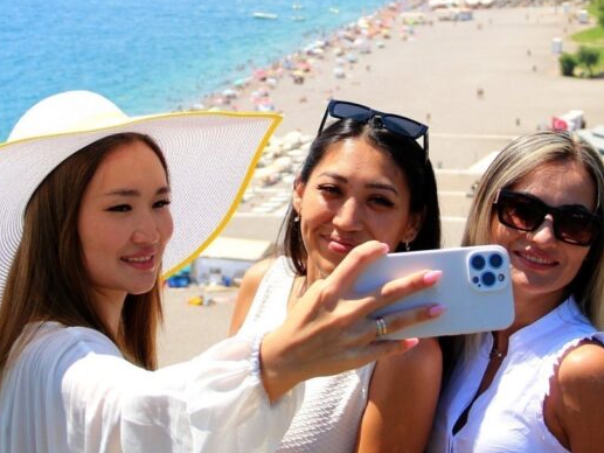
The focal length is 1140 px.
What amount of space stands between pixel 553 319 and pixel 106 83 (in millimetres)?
45745

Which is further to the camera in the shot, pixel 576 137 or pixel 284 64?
pixel 284 64

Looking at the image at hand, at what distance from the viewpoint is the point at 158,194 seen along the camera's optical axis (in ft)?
5.69

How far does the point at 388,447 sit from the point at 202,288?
19.6 m

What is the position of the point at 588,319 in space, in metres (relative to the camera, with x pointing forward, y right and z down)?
(2.06, 0.52, 0.17)

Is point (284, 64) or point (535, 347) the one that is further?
point (284, 64)

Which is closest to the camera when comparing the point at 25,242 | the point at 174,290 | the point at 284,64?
the point at 25,242

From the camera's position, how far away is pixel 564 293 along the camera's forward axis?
6.89ft

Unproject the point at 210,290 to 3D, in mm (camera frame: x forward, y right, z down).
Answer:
(21181, -1685, 1176)

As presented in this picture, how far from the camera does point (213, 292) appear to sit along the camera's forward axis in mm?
21071

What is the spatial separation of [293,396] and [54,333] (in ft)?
1.33

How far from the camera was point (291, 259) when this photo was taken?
2.26m

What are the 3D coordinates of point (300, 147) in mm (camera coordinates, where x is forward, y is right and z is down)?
(30837, -30, -2144)

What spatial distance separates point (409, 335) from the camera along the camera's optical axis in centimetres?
131

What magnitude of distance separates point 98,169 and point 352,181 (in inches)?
21.1

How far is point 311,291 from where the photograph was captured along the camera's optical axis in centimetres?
130

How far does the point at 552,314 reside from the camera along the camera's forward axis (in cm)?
203

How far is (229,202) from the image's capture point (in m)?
2.10

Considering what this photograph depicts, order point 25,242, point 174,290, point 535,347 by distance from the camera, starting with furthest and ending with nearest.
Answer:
1. point 174,290
2. point 535,347
3. point 25,242

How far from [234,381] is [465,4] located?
6770 cm

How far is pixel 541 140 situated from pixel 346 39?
5216 centimetres

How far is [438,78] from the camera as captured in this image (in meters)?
44.4

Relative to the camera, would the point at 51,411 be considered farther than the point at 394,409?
No
